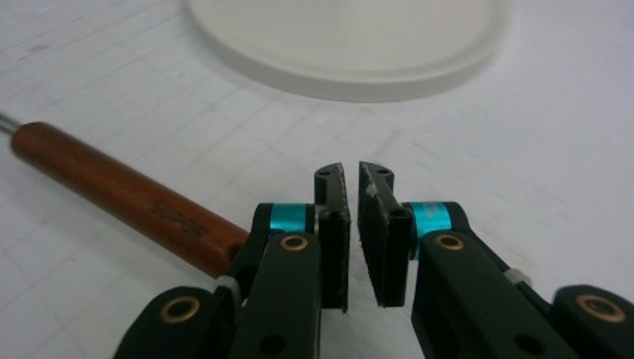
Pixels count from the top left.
<question>Need depth of the spot at (281, 180) from the camera. Reply in plain English.</question>
<answer>Estimated at 0.135 meters.</answer>
<question>What's the distance to the spot at (175, 255) from the camera position? Reply in plain English.</question>
<answer>0.112 meters from the camera.</answer>
<question>Say which is more distant from the camera: the spot at (368, 296) or the spot at (308, 136). Reply in plain English.</question>
<answer>The spot at (308, 136) is more distant.</answer>
<question>Is it the case that the spot at (504, 35) lies farther from the camera than the spot at (115, 223)?</question>
<answer>yes</answer>
<question>please estimate depth for the spot at (461, 108)
Reply in plain English.</question>
<answer>0.163 meters or so.</answer>
<question>Measure the spot at (308, 136) to the spot at (461, 108), straight line. Reply in plain English.</question>
<answer>Roughly 0.080 meters.</answer>
